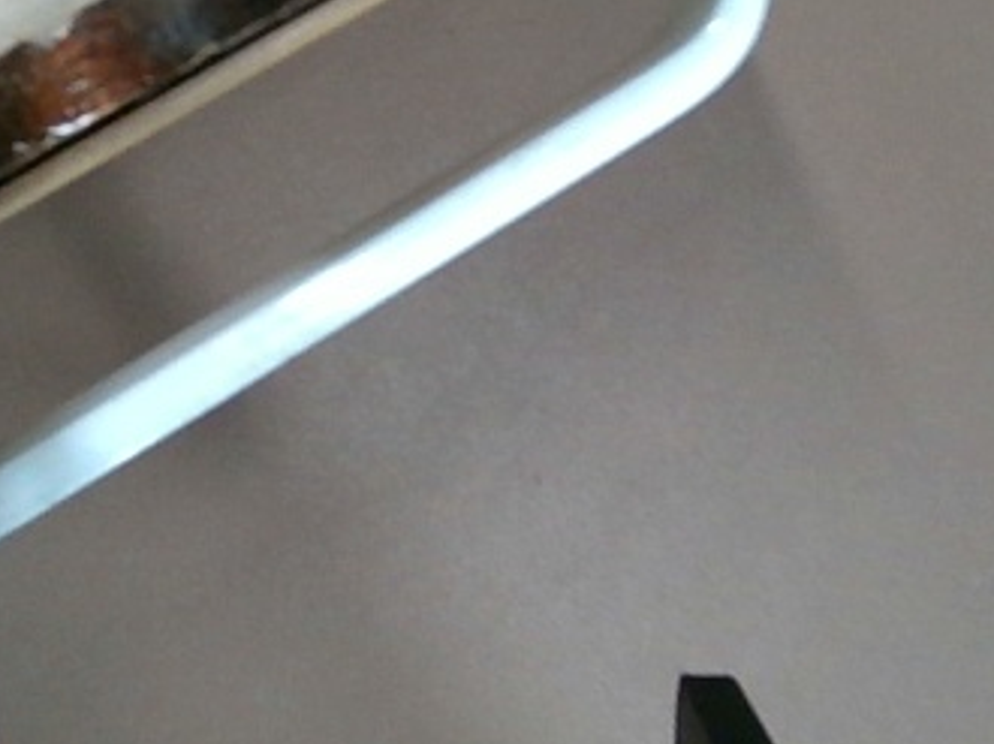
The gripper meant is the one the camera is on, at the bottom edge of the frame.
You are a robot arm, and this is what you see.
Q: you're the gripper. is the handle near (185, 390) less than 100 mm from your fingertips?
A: Yep
